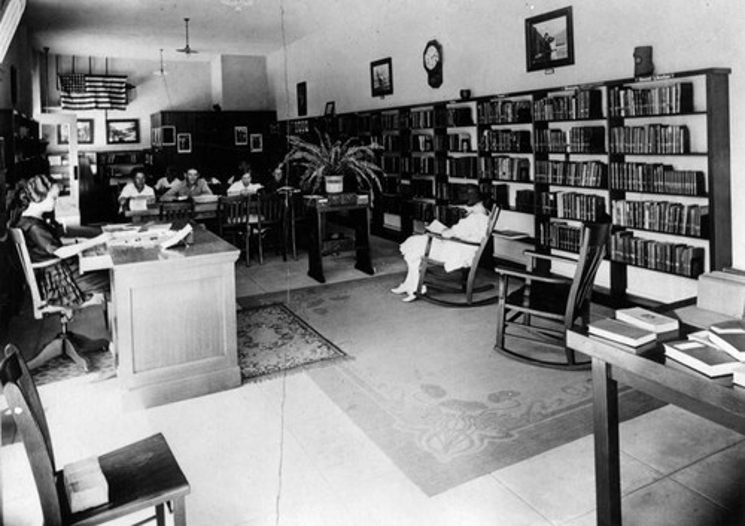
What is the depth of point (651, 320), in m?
2.164
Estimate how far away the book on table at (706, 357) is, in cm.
185.9
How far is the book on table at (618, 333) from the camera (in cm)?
207.2
